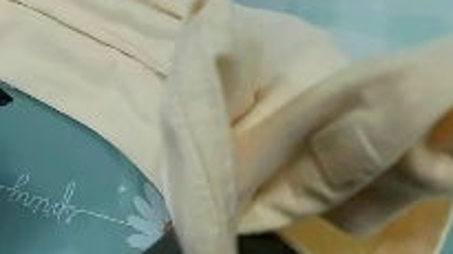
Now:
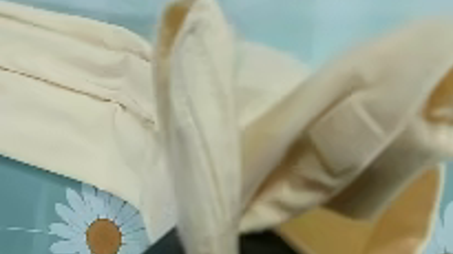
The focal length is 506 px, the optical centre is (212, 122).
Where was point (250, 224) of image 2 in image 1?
moved
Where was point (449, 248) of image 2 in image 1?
out of view
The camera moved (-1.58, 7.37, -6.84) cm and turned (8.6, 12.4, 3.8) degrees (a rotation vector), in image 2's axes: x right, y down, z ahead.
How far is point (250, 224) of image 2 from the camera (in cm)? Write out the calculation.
Match in image 1: it moved, so can't triangulate
Depth: about 17.6 cm
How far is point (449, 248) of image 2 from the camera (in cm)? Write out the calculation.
Match in image 1: out of view, so can't triangulate
Depth: about 42.0 cm
